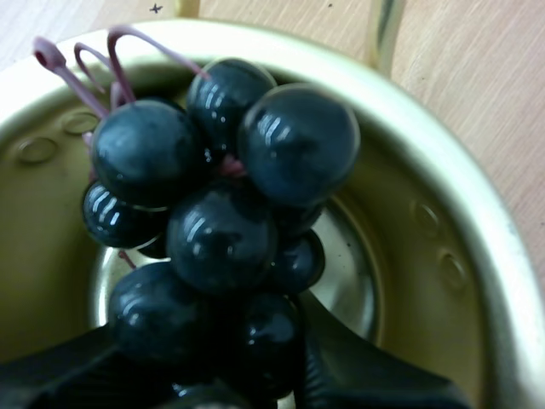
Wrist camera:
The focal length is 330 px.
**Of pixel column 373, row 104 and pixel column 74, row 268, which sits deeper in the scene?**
pixel column 74, row 268

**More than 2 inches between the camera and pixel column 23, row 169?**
yes

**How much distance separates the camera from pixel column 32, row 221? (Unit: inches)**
roughly 4.3 inches

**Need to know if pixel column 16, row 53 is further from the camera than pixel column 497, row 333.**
yes

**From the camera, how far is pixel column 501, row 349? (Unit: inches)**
roughly 2.8 inches

